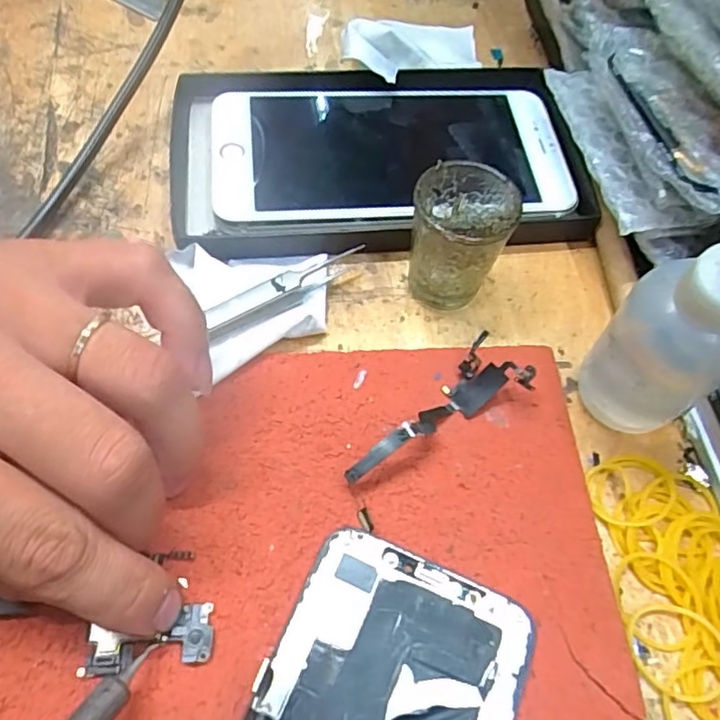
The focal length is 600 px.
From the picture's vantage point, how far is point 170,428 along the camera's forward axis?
0.163 m

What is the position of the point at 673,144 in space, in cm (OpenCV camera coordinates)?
(10.4, -7.2, 19.8)

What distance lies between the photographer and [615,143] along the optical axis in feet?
0.749

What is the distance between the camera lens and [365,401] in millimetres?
211

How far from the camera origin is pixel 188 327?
6.80 inches

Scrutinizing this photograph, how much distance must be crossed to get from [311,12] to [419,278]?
0.192 metres

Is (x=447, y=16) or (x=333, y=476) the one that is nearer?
(x=333, y=476)

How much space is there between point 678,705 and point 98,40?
1.216 feet

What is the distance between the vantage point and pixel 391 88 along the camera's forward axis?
27.3 centimetres

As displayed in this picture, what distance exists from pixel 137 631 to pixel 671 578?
0.530 ft

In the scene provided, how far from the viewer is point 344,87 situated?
27.3 cm

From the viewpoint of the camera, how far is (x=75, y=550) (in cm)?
14.1

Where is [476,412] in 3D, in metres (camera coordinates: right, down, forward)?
(0.041, 0.018, 0.210)

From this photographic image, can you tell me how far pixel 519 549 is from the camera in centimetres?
19.0

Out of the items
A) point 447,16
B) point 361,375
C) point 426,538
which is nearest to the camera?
point 426,538

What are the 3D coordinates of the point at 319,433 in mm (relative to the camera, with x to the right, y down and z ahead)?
(-14, 25, 205)

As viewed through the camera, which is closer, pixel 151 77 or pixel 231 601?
pixel 231 601

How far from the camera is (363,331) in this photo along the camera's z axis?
23.2 cm

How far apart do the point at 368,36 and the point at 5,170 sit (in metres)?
0.170

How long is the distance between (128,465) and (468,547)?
10.7cm

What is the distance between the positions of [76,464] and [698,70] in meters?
0.219

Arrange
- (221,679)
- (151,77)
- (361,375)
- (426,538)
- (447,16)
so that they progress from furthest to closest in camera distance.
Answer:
(447,16)
(151,77)
(361,375)
(426,538)
(221,679)

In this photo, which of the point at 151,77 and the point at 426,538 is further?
the point at 151,77
